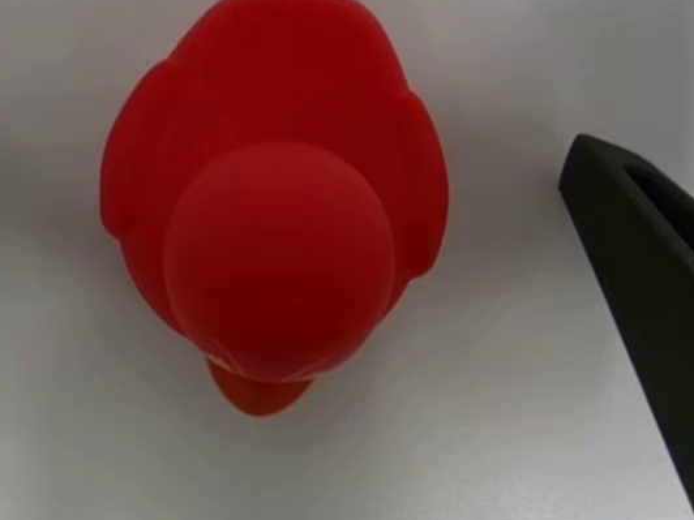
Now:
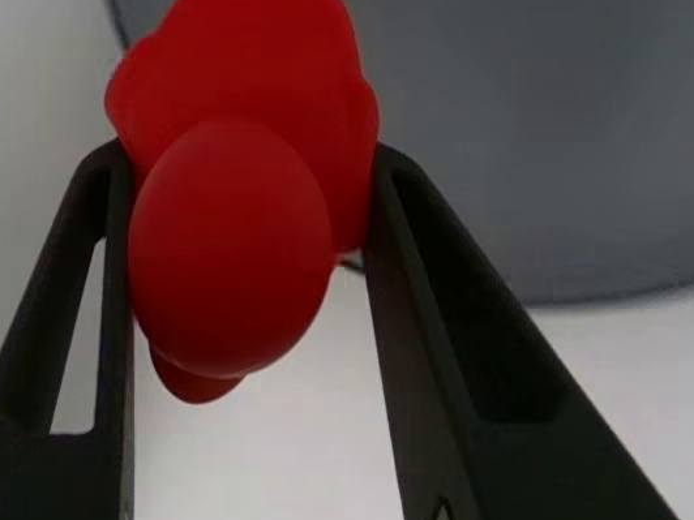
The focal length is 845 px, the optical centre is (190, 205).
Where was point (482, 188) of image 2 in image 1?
out of view
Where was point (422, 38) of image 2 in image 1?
out of view
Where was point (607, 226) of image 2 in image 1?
out of view
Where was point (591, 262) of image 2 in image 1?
out of view
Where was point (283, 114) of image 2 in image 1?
on the gripper
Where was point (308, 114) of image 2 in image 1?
on the gripper
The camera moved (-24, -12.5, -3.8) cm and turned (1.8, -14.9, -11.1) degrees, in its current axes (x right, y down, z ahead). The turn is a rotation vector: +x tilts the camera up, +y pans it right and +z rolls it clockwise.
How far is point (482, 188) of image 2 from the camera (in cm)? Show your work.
In image 1: out of view, so can't triangulate
Estimated depth ~ 21.9 cm
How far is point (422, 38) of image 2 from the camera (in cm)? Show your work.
In image 1: out of view, so can't triangulate
Estimated depth ~ 22.7 cm
